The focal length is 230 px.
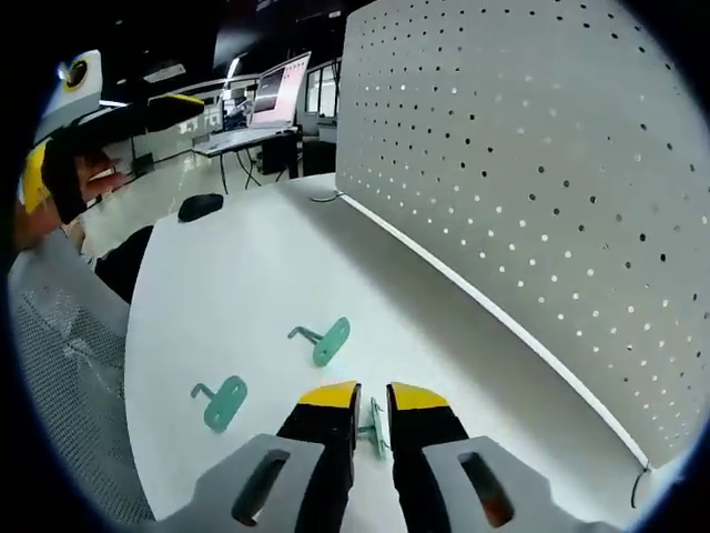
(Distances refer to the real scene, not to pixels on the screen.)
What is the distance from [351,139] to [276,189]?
208 millimetres

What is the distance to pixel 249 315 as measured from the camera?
7.77 inches

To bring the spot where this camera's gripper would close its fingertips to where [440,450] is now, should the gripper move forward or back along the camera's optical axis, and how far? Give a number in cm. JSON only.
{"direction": "back", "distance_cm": 7.5}

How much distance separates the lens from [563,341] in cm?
15.7

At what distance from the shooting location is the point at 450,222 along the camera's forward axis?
240 mm

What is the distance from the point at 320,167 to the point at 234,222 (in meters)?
2.346

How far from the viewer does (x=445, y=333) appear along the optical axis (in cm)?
20.3

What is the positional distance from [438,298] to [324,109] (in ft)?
16.699

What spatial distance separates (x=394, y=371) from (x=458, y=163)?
0.659 ft

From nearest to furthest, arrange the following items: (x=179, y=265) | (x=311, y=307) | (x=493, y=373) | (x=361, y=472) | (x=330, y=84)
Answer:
(x=361, y=472), (x=493, y=373), (x=311, y=307), (x=179, y=265), (x=330, y=84)

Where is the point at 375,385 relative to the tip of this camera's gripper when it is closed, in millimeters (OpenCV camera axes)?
(-6, 28, 32)

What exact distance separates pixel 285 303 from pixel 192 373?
0.113 m

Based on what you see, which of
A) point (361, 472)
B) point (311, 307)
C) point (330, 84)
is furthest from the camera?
point (330, 84)

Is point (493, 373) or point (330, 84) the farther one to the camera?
point (330, 84)

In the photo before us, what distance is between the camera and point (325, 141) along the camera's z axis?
242.7cm

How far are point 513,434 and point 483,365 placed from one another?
0.069 metres

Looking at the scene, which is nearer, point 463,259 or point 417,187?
point 463,259

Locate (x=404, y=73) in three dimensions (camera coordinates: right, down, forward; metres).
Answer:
(0.043, -0.239, 0.205)

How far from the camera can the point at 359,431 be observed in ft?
0.426

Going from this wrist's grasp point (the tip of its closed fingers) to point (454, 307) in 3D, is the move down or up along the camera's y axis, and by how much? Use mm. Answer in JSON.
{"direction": "up", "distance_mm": 20}

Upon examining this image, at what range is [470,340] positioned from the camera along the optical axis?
7.76 inches

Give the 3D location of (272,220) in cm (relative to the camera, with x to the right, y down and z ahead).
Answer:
(-15.3, -8.3, 34.4)

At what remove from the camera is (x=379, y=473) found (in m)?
0.107

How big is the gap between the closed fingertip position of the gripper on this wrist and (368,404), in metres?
0.044

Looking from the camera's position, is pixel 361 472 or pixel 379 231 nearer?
pixel 361 472

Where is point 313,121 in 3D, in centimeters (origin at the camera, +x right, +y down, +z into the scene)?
(-100.3, -273.4, 353.0)

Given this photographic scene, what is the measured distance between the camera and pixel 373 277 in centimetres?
25.7
